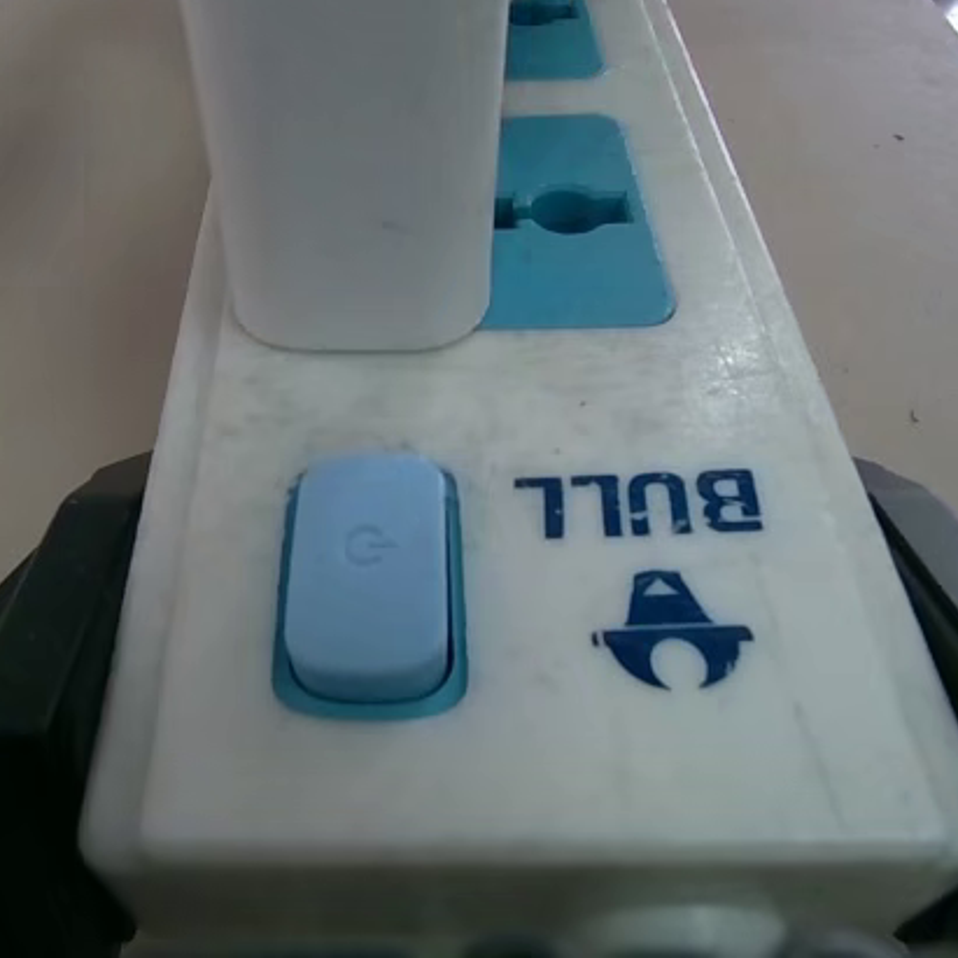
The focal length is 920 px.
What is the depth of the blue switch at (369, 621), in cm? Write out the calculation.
Physical size: about 1.9 cm
Edge pixels: (369, 453), (369, 719)
Apparent size = 719 - 453 = 266 px
Distance = focal length * physical size / apparent size = 920 * 1.9 / 266 = 6.6 cm
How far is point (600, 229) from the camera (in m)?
0.090
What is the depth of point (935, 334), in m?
0.130
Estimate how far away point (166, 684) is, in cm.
6.2
